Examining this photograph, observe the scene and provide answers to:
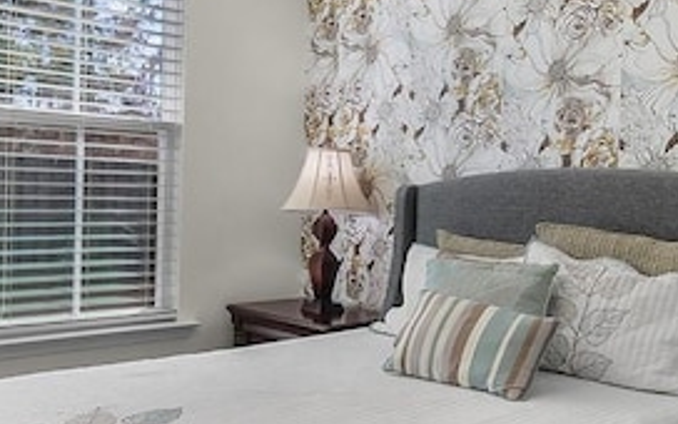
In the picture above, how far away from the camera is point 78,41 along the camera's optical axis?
3.33m

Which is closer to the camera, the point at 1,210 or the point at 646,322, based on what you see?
the point at 646,322

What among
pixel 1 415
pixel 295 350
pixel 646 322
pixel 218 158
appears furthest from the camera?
pixel 218 158

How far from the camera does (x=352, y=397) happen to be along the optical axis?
201 cm

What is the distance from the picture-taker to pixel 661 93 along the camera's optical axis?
8.76 ft

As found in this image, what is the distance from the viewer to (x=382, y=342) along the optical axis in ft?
9.12

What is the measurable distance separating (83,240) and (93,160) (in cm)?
34

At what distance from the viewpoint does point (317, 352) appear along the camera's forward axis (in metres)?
2.55

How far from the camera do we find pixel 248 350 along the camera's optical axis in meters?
2.56

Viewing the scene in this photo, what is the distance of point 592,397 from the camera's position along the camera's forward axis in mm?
2030

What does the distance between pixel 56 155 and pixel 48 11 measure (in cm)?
57

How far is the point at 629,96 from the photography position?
9.04 ft

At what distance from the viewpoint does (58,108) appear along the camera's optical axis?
3282mm

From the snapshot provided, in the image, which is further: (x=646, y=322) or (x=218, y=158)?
(x=218, y=158)

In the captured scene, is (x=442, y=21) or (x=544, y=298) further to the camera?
(x=442, y=21)

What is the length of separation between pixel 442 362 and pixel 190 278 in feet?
5.83

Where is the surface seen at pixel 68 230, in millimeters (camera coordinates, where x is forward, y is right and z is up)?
(3342, -1113, -79)

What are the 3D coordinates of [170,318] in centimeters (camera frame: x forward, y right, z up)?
(361, -75, -48)

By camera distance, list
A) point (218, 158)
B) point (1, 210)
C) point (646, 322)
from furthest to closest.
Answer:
point (218, 158) > point (1, 210) > point (646, 322)

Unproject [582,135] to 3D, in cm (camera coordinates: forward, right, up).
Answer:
(290, 90, 28)

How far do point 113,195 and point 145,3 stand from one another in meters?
0.85

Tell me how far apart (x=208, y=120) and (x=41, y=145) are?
2.51 ft

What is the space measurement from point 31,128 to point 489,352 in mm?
2085
